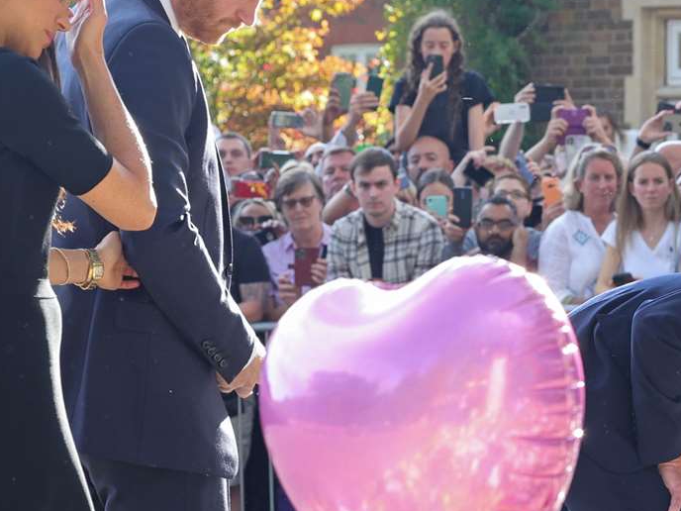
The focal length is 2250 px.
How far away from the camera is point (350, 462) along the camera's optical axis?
3253 mm

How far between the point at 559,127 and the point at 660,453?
28.7 feet

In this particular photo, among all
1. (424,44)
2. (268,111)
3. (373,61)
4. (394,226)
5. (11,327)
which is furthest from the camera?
(268,111)

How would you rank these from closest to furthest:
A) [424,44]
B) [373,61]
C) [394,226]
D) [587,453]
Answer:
[587,453] → [394,226] → [424,44] → [373,61]

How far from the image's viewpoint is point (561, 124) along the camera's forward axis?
13.2m

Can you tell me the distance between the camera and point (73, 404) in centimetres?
455

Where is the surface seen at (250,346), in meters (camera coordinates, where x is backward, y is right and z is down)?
(-4.50, -0.18, 0.18)

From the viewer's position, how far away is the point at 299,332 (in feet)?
11.2

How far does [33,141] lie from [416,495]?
1.04 m

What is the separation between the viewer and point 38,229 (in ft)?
13.0

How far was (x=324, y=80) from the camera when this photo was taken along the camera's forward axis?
30.8 metres

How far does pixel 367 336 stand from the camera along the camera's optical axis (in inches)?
130

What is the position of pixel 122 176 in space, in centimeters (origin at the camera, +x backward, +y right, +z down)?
(-401, -38, -14)

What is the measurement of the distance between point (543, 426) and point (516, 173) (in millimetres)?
8080

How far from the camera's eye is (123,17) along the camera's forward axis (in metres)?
4.53

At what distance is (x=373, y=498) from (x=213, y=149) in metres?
1.49

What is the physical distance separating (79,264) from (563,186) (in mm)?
6914

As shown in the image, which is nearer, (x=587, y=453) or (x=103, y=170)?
(x=103, y=170)

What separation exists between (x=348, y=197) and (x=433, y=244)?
4.27 ft

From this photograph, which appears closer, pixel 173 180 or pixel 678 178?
pixel 173 180

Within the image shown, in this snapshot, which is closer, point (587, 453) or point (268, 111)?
point (587, 453)

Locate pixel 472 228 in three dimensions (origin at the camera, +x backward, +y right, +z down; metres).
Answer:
(-10.99, 0.64, -0.13)

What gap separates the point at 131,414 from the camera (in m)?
4.44
